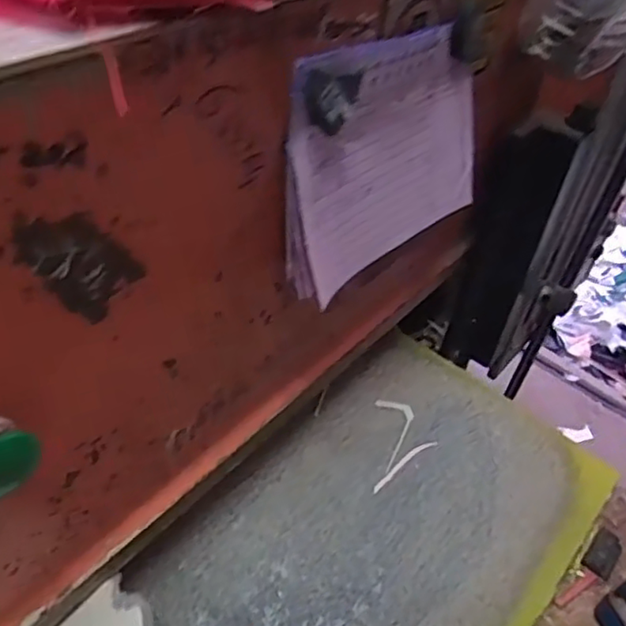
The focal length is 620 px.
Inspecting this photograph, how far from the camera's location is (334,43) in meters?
0.359

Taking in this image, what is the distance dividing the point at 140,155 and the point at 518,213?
1.608 ft

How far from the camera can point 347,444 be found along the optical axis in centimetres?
63.3

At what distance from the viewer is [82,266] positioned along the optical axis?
291mm

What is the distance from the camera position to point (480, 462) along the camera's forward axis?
0.632 m

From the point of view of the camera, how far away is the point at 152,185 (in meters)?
0.299

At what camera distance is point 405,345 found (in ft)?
2.445

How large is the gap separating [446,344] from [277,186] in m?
0.502

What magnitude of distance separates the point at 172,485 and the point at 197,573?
116 mm

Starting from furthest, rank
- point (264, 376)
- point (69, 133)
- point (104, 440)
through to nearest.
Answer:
point (264, 376) → point (104, 440) → point (69, 133)

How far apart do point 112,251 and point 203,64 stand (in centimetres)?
9.8

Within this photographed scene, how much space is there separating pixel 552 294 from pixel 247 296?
0.508 metres

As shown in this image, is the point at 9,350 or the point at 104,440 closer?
the point at 9,350

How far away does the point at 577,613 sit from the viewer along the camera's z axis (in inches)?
21.98

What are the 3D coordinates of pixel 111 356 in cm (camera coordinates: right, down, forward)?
(-11.1, 2.4, 34.2)

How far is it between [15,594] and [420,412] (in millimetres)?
423

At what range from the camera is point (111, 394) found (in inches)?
14.03

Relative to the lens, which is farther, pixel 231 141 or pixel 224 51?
pixel 231 141

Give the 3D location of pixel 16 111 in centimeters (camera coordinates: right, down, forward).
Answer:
(-10.9, -7.4, 23.0)

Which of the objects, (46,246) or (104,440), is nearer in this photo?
(46,246)

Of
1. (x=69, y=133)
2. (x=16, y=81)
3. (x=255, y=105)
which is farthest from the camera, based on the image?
(x=255, y=105)

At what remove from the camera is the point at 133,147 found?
0.914ft

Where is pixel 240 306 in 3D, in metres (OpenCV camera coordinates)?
(-0.049, -0.005, 0.425)
